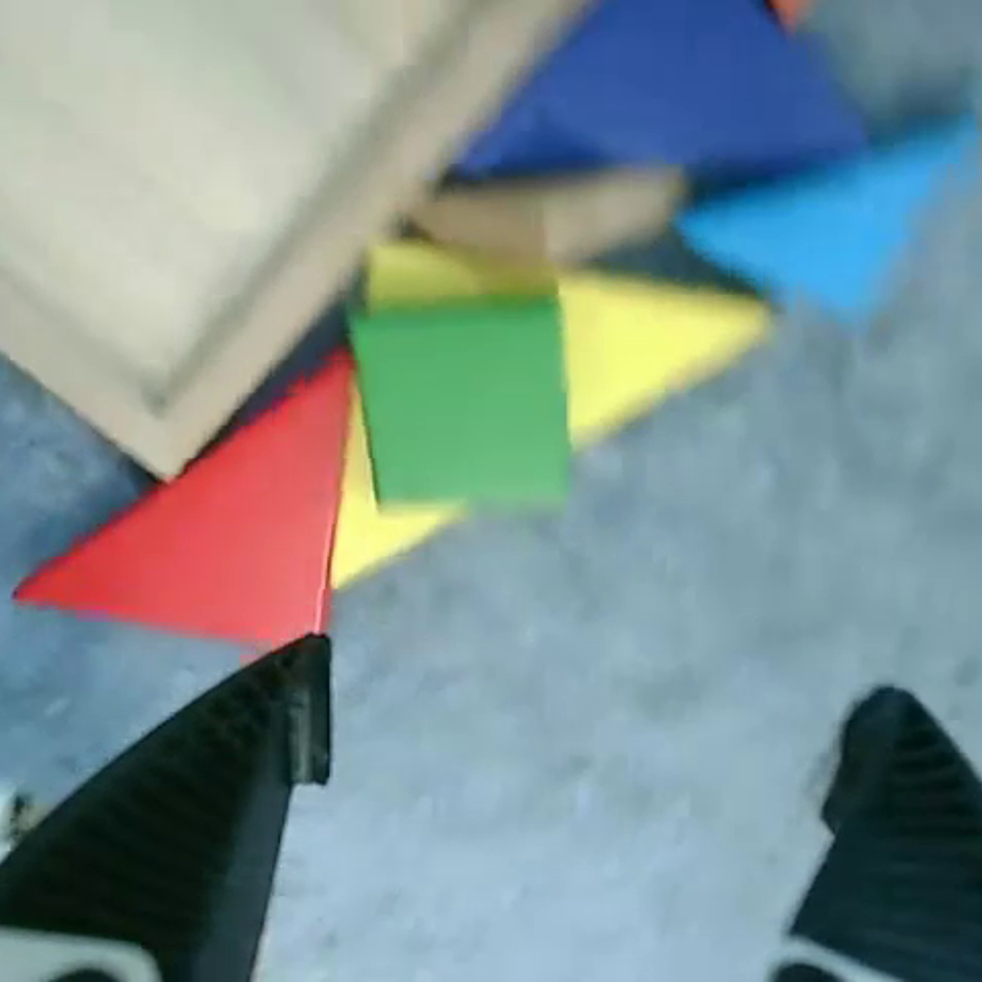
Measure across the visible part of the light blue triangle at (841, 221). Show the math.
Actual span: about 2.3 cm
Opposite edges: (823, 170), (870, 303)
Span in the image = sqrt((870 - 823)^2 + (303 - 170)^2) = 141 px
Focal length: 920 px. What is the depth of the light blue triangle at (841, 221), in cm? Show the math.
Distance from the camera = focal length * actual span / span in the image = 920 * 2.3 / 141 = 15.0 cm
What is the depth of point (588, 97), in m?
0.14
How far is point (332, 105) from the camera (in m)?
0.15
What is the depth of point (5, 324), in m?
0.17
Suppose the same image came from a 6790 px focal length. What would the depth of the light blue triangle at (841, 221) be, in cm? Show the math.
Distance from the camera = focal length * actual span / span in the image = 6790 * 2.3 / 141 = 110.8 cm
